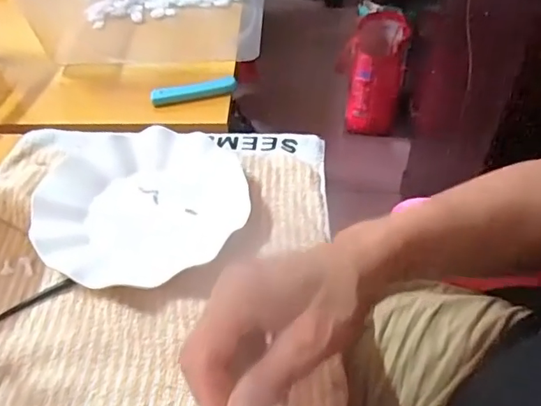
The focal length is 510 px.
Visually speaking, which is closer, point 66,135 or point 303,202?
point 303,202

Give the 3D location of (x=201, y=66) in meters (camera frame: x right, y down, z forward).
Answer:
(-0.086, -0.168, 0.631)

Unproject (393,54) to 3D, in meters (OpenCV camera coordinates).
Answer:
(0.288, -0.347, 1.192)

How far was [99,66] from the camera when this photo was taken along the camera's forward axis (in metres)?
0.64

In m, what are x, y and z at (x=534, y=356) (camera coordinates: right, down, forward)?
(0.186, 0.108, 0.358)

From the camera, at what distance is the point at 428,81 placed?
47.52 inches

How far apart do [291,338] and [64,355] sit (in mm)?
201

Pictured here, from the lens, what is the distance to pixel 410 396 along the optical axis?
0.41 metres

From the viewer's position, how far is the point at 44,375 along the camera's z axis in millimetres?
365

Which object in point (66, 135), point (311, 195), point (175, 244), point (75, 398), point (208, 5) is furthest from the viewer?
point (208, 5)

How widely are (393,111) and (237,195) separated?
2.961 feet

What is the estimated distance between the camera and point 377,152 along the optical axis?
1.64 m

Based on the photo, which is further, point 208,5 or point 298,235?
point 208,5

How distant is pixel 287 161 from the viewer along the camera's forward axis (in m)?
0.51

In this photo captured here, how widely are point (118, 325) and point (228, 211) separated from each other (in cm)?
12.9

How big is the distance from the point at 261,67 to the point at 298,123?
0.20 m

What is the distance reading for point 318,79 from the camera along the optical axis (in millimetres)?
1589

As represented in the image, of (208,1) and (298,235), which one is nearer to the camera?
(298,235)

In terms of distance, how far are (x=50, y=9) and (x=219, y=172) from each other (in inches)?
17.42

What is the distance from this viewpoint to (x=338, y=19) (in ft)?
5.55

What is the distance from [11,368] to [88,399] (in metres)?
0.07

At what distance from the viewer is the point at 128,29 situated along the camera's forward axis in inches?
28.20

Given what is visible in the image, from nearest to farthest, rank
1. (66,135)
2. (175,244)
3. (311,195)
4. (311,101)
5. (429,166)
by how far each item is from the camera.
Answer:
1. (175,244)
2. (311,195)
3. (66,135)
4. (429,166)
5. (311,101)
